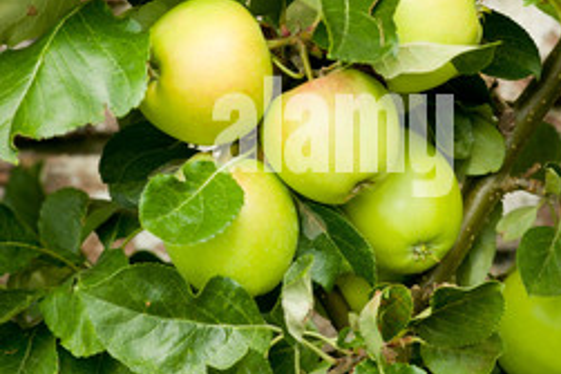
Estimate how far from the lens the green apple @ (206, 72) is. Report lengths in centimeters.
65.1

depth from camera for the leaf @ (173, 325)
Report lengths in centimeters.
67.1

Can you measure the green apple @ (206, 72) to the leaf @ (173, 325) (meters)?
0.118

